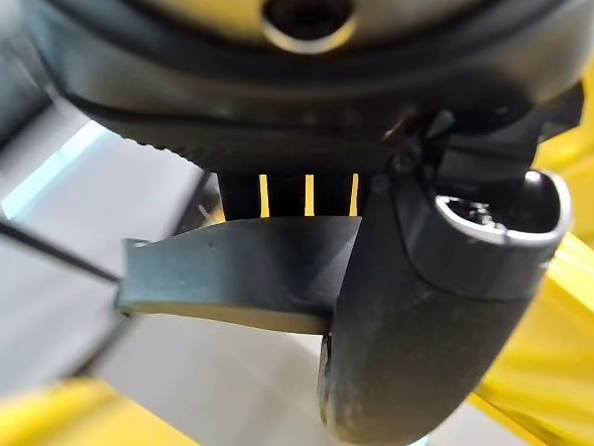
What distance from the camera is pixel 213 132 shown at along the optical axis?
2.43 inches

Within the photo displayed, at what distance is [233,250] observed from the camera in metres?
0.103

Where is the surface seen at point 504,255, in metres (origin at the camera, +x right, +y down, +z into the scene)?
(0.039, 0.006, 0.055)

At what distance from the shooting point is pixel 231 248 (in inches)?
4.06

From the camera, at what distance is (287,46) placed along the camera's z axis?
0.160 feet

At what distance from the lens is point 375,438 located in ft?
0.285

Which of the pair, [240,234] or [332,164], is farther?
[240,234]

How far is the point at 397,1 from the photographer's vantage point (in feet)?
0.141

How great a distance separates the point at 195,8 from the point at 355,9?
0.023 m

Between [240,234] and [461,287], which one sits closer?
[461,287]

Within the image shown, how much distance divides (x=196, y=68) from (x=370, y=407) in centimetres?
8.7

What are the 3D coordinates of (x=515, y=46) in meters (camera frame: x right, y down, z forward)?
(0.033, -0.026, 0.045)

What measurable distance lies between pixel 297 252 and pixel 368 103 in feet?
0.173

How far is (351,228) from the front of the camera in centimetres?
9.3

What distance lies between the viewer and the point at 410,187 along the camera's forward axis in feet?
0.200

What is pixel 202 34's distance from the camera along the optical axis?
1.92 inches

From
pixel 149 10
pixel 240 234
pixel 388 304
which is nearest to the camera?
pixel 149 10

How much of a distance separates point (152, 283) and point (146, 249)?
0.047 ft

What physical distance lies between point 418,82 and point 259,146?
0.106 feet

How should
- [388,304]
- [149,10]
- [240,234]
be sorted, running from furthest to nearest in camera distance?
[240,234], [388,304], [149,10]

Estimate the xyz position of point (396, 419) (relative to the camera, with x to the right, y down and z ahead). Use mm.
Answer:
(27, 53, 81)

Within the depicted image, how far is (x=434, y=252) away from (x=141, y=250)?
10.2 cm

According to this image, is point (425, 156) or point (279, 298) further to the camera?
point (279, 298)
